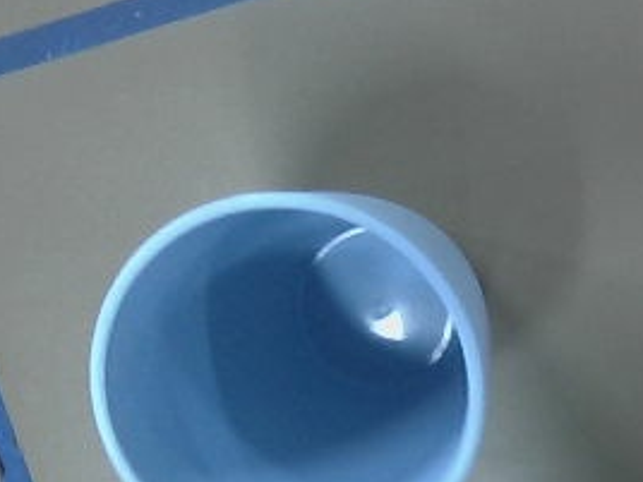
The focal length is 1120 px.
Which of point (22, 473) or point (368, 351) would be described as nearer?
point (368, 351)

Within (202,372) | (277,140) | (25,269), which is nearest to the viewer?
(202,372)

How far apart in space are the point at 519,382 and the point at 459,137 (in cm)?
7.1

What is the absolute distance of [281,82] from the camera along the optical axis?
0.32 m

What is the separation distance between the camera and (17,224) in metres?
0.34

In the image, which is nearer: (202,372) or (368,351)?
(202,372)

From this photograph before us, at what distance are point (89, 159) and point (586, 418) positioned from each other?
0.522 feet

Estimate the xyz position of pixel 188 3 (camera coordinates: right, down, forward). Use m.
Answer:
(-0.035, -0.064, 0.323)

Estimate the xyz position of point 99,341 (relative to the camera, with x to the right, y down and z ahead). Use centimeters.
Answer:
(-4.4, 2.1, 23.7)

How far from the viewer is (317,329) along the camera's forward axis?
12.90 inches

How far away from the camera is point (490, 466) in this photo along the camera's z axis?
0.32m

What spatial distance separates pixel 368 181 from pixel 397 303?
0.04 metres

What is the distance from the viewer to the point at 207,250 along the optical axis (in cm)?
25.8

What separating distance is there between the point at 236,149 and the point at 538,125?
0.278 feet

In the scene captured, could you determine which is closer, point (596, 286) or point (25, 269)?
point (596, 286)

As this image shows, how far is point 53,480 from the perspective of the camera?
35.2 cm

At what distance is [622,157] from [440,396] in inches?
3.33

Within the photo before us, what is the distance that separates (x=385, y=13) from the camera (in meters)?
0.31

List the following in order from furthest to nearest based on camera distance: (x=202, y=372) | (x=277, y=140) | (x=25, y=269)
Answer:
(x=25, y=269)
(x=277, y=140)
(x=202, y=372)

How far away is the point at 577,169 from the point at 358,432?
0.09 m

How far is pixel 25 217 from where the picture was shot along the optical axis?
342 millimetres

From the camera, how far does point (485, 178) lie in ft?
1.02

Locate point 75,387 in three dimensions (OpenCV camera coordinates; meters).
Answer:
(-0.072, 0.044, 0.346)
